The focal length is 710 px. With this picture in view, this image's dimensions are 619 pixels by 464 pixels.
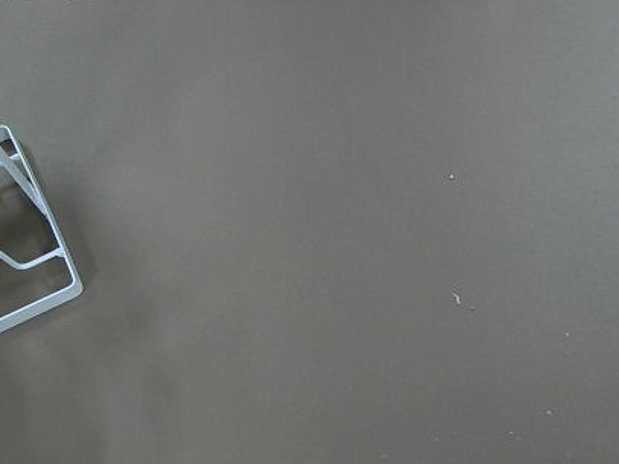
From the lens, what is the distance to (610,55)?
0.507 m

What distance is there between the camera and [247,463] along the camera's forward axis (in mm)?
393

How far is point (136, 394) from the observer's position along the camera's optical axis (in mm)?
412

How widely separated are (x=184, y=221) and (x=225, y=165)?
0.048 meters

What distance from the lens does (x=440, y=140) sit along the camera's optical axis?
480 mm

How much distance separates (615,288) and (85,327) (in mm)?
324

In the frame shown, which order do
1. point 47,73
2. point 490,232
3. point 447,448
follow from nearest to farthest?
point 447,448 → point 490,232 → point 47,73

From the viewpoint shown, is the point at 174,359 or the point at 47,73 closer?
the point at 174,359

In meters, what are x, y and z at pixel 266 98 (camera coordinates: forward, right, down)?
(0.499, -0.029, -0.094)

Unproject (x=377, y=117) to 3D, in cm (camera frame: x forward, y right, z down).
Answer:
(48.9, 4.8, -7.9)

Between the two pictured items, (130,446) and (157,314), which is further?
(157,314)

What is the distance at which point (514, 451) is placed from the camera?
0.390m

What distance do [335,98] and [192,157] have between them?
10.7cm

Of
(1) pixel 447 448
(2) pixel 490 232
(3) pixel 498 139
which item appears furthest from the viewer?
(3) pixel 498 139

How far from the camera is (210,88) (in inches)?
19.81

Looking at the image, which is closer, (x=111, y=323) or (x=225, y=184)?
(x=111, y=323)

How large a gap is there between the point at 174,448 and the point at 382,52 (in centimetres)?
30.4

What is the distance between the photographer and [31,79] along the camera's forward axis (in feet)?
1.670

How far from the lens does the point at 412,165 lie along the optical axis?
1.549 ft

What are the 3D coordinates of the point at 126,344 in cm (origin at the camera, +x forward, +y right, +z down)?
(42.5, -10.7, 6.7)

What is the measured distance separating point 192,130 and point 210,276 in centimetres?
10.9

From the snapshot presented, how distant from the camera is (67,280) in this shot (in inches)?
17.38

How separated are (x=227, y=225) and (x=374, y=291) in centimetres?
10.4
